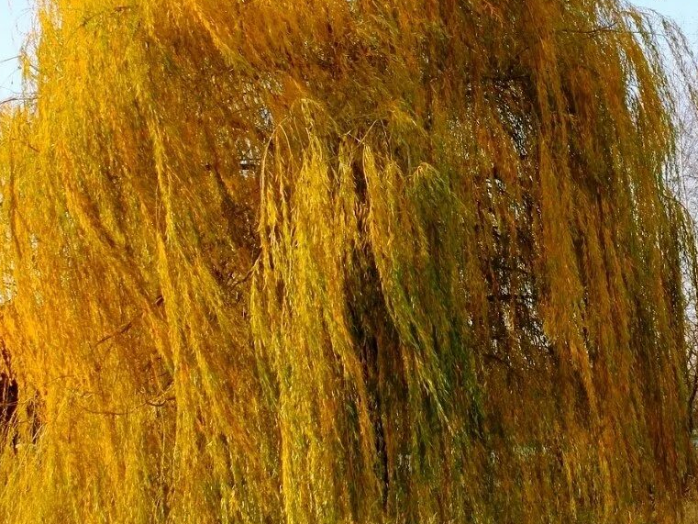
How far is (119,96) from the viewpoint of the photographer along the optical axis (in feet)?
32.8

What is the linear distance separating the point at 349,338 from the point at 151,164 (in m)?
2.45

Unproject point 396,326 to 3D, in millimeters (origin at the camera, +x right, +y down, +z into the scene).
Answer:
(400, 526, 9429)

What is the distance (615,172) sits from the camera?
10.7 meters

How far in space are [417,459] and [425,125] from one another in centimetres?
291

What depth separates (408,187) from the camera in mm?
9326

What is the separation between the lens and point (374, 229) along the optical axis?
9.29m

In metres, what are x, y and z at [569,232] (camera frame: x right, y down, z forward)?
(2.04, -0.27, 10.41)

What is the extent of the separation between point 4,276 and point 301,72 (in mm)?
3437

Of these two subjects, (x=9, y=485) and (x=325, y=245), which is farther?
(x=9, y=485)

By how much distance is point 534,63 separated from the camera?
1068 centimetres

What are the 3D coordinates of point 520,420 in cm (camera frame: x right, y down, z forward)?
(159, 146, 1054)

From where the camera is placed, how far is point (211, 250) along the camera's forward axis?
10088 mm

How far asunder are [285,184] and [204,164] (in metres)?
0.87

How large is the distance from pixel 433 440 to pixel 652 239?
9.82ft

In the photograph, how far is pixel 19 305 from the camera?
10.8 meters

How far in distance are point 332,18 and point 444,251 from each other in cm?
242

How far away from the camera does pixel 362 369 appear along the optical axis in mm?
9562

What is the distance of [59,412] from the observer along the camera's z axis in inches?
417
